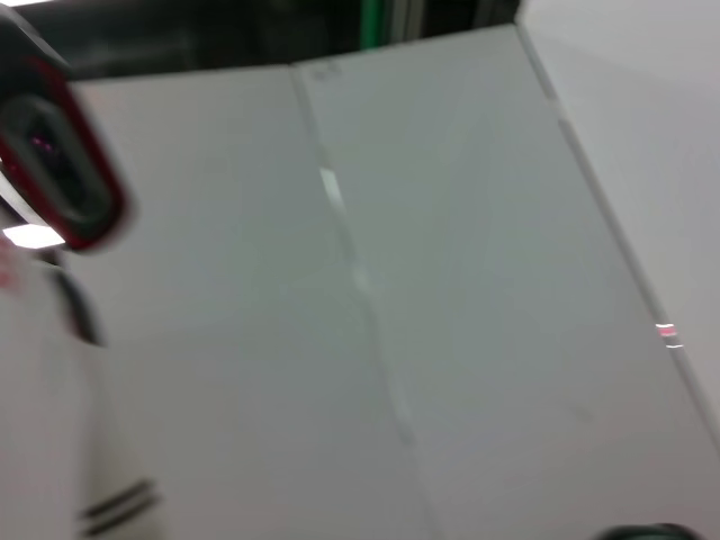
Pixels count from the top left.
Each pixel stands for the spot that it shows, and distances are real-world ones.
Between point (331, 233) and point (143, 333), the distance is 29.2 centimeters.
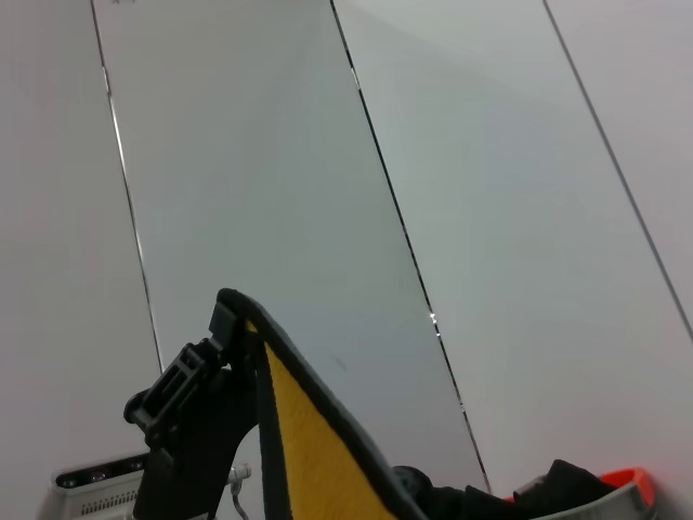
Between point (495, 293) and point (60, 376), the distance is 54.7 centimeters.
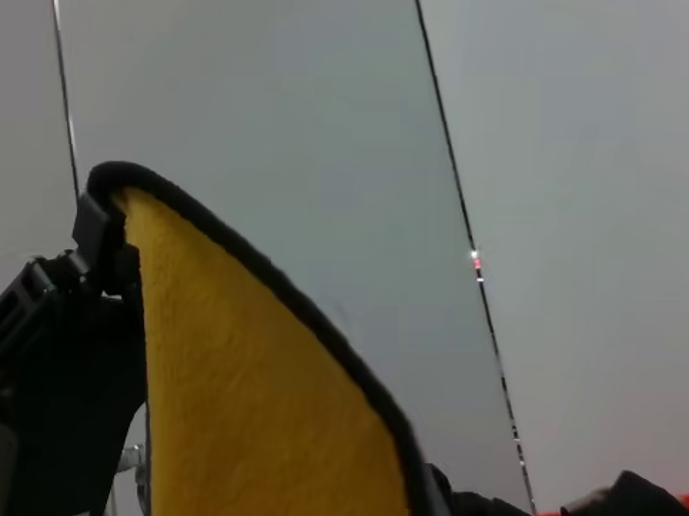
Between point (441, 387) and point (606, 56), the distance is 36.2 centimeters.
